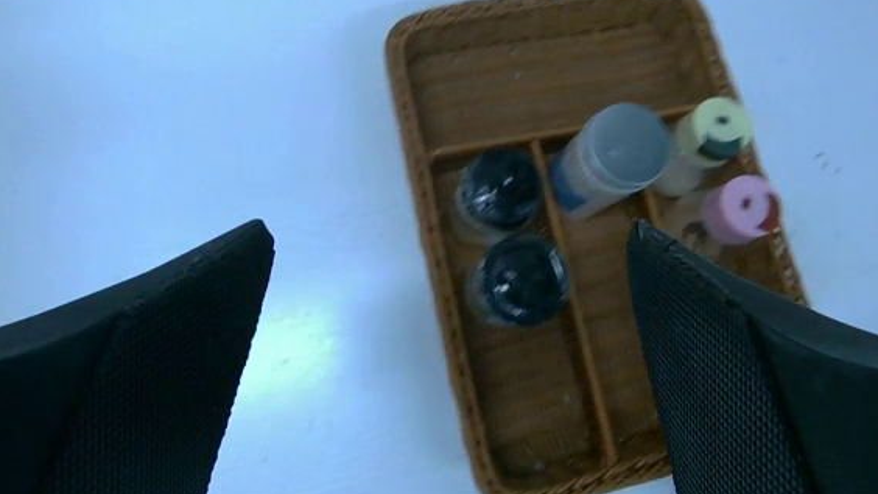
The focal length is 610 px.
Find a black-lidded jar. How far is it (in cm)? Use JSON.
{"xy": [517, 287], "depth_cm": 40.6}
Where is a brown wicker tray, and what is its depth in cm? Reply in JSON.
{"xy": [506, 69], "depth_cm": 57.0}
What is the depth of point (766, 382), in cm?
7.6
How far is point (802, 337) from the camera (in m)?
0.08
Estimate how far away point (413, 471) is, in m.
0.48
